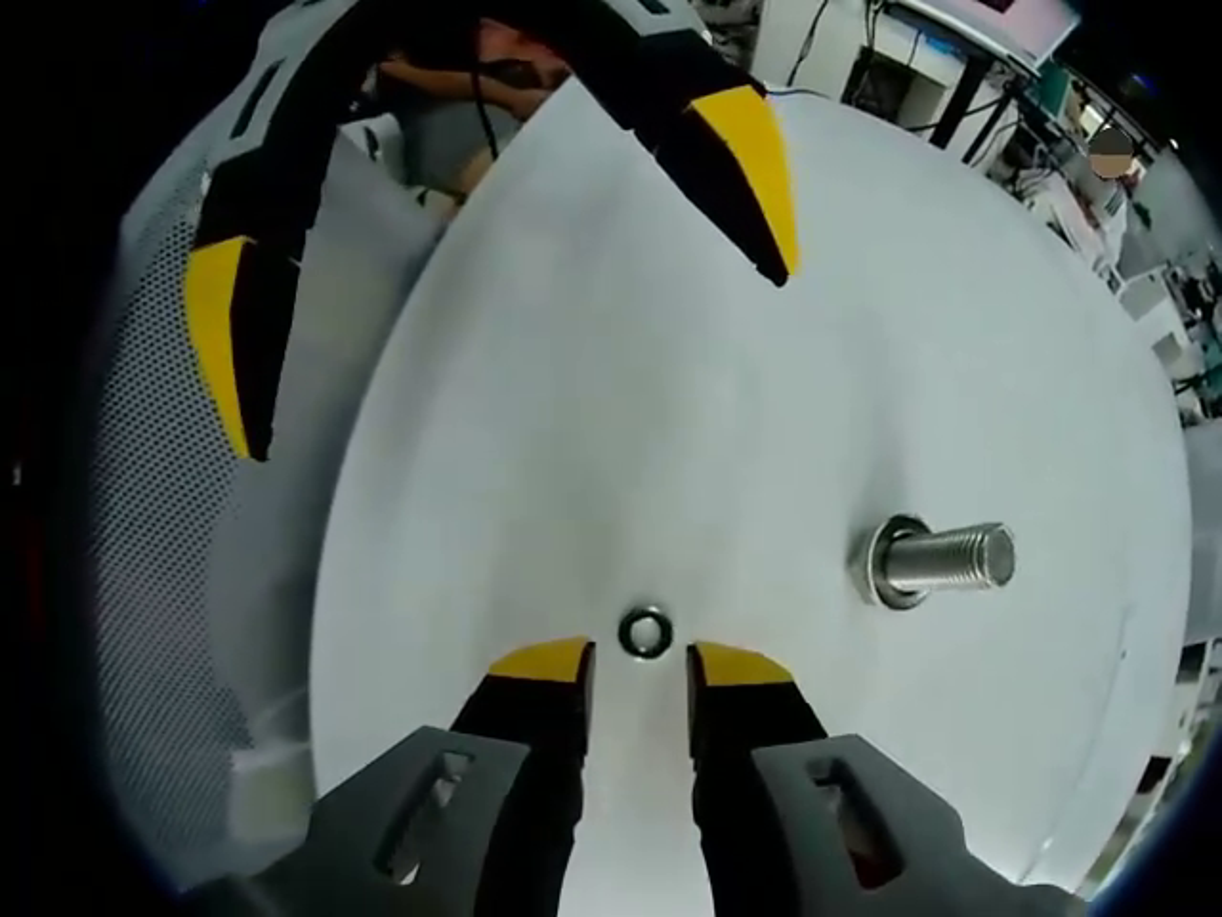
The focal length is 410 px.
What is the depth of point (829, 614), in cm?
13.2
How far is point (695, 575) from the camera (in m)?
0.14
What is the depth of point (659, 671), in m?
0.13
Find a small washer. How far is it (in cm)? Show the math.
Position in the image: (646, 631)
Opposite edges: (617, 633), (673, 633)
Span in pixels = 673 − 617 = 56 px
Physical span ≈ 1.9 cm
Depth = focal length × physical span ÷ span in pixels = 410 × 1.9 ÷ 56 = 13.9 cm
